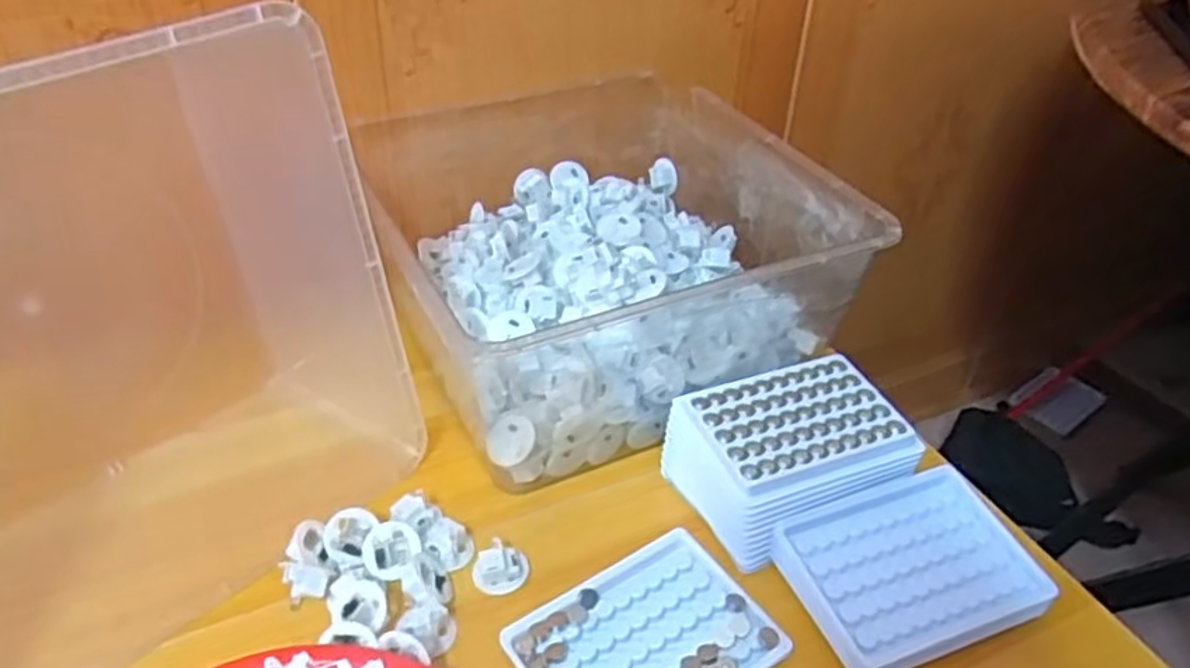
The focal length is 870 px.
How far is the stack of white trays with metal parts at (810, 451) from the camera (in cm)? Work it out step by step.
Opposite edges: (687, 503), (874, 385)
Actual size ≈ 14.0 cm
Size in pixels = √((874 - 687)² + (503 - 385)²) = 221 px
Distance = focal length × actual size / size in pixels = 870 × 14.0 / 221 = 55.1 cm
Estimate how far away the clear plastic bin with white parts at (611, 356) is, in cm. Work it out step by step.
Opposite edges: (444, 388), (898, 218)
Actual size ≈ 36.3 cm
Size in pixels = √((898 - 444)² + (388 - 218)²) = 485 px
Distance = focal length × actual size / size in pixels = 870 × 36.3 / 485 = 65.1 cm
